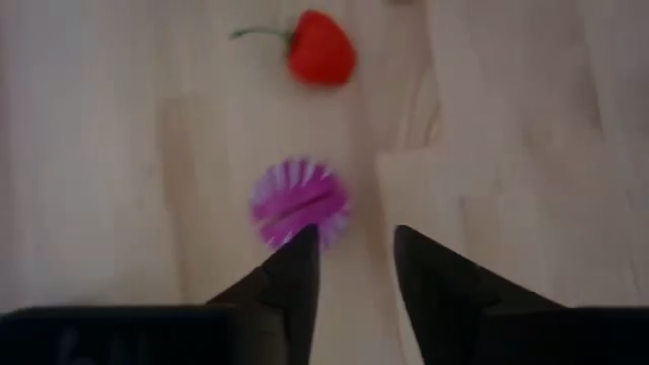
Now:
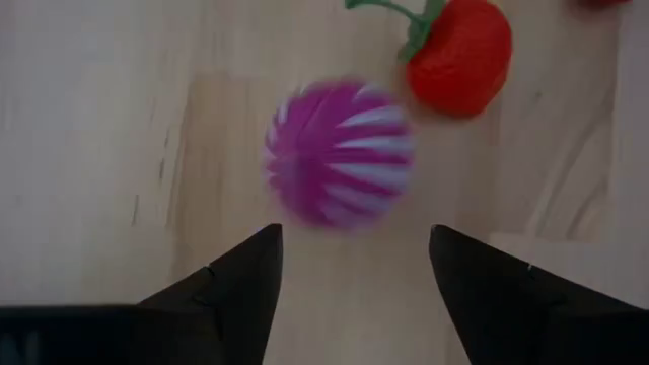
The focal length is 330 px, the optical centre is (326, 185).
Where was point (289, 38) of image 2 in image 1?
[214, 64]
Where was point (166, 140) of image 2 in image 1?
[149, 152]
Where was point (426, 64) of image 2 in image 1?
[294, 59]
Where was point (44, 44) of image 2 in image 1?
[52, 110]
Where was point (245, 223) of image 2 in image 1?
[215, 193]
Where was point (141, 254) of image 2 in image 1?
[150, 233]
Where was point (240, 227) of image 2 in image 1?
[212, 197]
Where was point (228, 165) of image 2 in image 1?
[194, 158]
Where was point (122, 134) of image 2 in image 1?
[118, 156]
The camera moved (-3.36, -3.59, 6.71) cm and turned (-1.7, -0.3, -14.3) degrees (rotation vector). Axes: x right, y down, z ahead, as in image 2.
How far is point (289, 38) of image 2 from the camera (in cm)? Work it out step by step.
Match in image 1: (214, 64)
Lens distortion: small
With the camera's turn undone = (214, 64) rotated by (1.7, 0.3, 14.3) degrees = (249, 29)
Shift in x = 249 − 289 = -40 px
Pixels from centre = 249 − 326 = -77 px
Depth = (focal length × move right − pixels from centre × move ahead) / shift = (330 × (-3.36) − (-77) × 6.71) / (-40) = (-1108.8 − (-516.67)) / (-40) = -592.13 / (-40) = 14.8 cm
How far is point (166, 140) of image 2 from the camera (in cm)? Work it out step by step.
Match in image 1: (149, 152)
Lens distortion: small
With the camera's turn undone = (149, 152) rotated by (1.7, 0.3, 14.3) degrees = (165, 100)
Shift in y = 100 − 140 = -40 px
Pixels from centre = 100 − 185 = -85 px
Depth = (focal length × move down − pixels from centre × move ahead) / shift = (330 × (-3.59) − (-85) × 6.71) / (-40) = (-1184.7 − (-570.35)) / (-40) = -614.35 / (-40) = 15.4 cm
